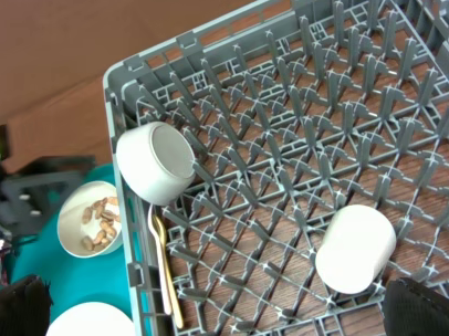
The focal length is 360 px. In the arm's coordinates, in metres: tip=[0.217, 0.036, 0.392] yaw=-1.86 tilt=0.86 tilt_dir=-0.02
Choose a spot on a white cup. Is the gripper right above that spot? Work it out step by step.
White cup: at (357, 247)
Spot straight below the gripper: (310, 308)
Error right in the image ≈ 0.057 m
Error up in the image ≈ 0.056 m
Image right, in the arm's axes = (cos(yaw), sin(yaw)) = (cos(-1.86), sin(-1.86)) = (-0.285, -0.958)
Image up, in the arm's axes = (-sin(yaw), cos(yaw)) = (0.958, -0.285)
Move = error right × image right + error up × image up = 0.057 × (-0.285, -0.958) + 0.056 × (0.958, -0.285) = (0.037, -0.071) m
Goal = tip + move = (0.217, 0.036) + (0.037, -0.071) = (0.254, -0.035) m
Distance to move = √(0.037² + (-0.071)²) = 0.080 m
Lined up (within 0.02 m)? 0.080 ≥ 0.02, so no
